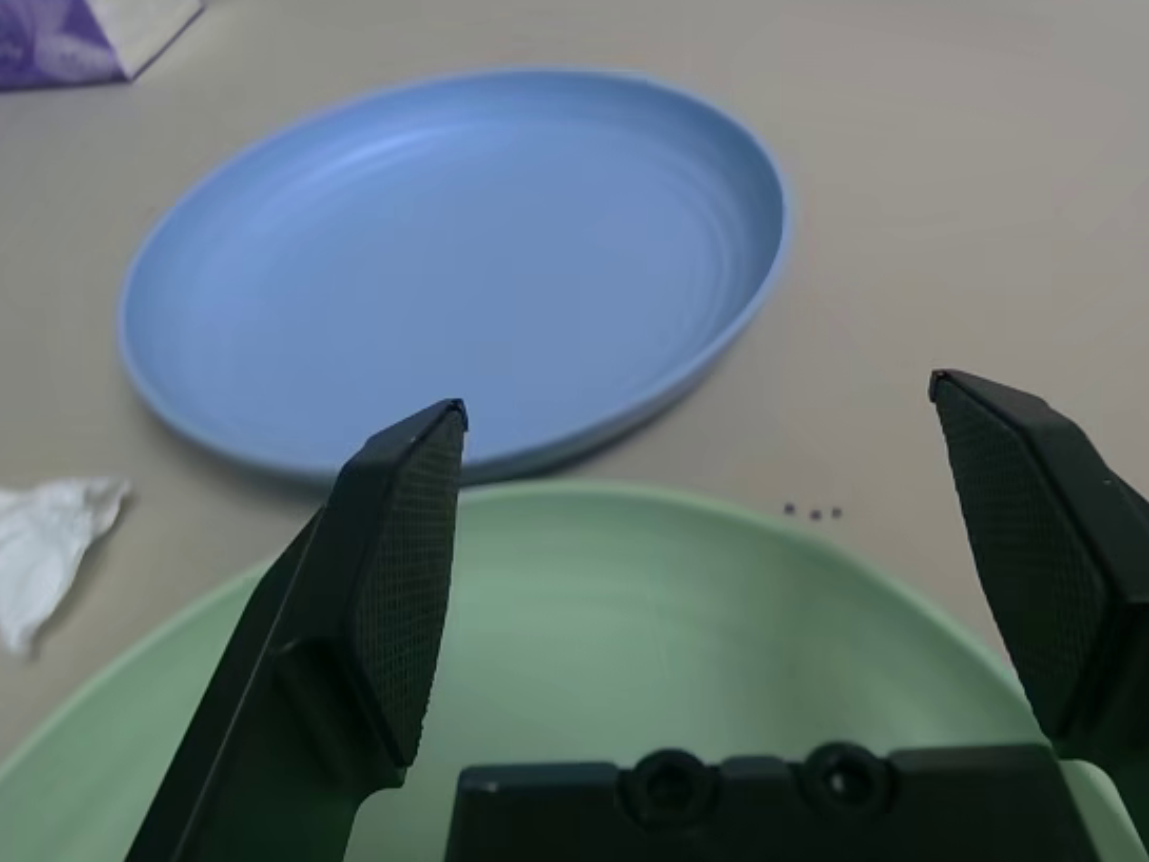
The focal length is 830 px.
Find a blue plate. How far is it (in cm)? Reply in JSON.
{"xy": [542, 247], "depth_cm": 26.9}
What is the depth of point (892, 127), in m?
0.321
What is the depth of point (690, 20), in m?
0.411
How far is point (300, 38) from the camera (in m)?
0.428
